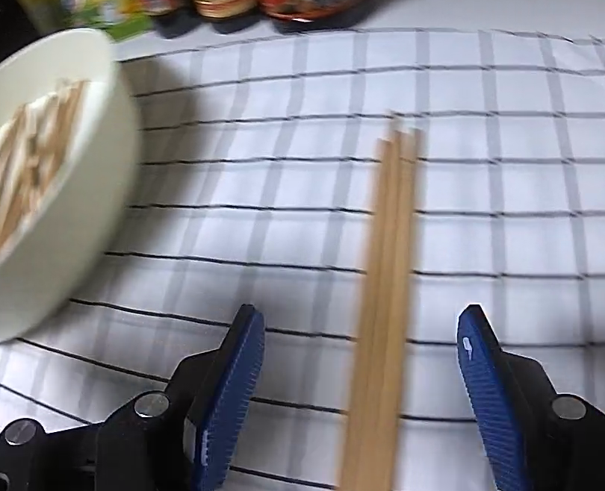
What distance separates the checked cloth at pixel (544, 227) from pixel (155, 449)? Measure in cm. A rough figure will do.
23 cm
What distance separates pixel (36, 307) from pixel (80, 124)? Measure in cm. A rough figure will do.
17 cm
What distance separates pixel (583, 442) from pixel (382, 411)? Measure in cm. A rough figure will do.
15 cm
